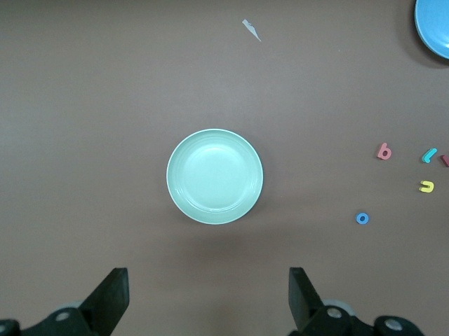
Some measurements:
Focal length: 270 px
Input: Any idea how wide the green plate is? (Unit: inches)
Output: 7.8
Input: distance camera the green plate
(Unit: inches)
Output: 22.7
